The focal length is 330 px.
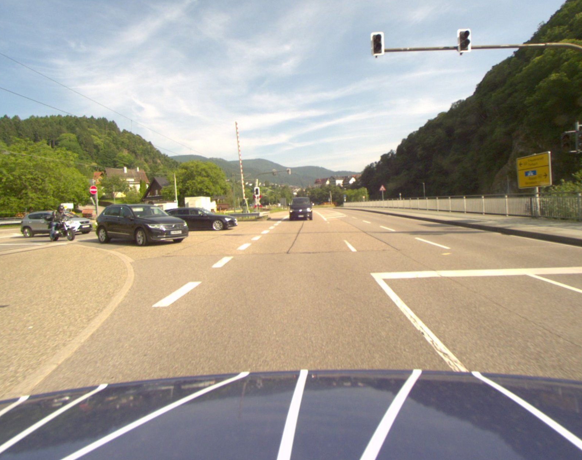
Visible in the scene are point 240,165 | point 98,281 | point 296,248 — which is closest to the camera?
point 98,281

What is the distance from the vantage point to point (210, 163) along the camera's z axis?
241 ft

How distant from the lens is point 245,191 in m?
30.6

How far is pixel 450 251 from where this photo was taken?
11.0 metres

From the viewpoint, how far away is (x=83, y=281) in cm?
785

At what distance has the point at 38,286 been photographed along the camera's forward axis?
743 centimetres

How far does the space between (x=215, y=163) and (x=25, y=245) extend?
60.0m

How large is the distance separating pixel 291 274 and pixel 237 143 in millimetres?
24180

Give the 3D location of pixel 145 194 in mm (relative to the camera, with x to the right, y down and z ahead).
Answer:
(-34613, -8647, 80955)

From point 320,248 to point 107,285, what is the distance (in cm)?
776

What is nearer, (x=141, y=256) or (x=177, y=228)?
(x=141, y=256)

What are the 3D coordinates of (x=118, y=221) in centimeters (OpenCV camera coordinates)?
(-684, -38, 1363)

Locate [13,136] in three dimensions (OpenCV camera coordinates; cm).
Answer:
(-3671, -1248, 4503)

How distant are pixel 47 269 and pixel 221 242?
6.41m

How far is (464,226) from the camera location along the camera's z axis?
1728cm

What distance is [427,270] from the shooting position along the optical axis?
824 centimetres

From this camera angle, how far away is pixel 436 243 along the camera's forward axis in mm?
13138

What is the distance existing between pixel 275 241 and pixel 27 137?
49.0 metres

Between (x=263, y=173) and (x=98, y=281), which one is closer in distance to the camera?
(x=98, y=281)

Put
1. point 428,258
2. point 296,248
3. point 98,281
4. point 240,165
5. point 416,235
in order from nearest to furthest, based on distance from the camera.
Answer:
point 98,281
point 428,258
point 296,248
point 416,235
point 240,165

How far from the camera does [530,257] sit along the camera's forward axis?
9.24 metres

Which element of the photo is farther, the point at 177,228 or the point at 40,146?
the point at 40,146

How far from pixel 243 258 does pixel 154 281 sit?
9.75 ft
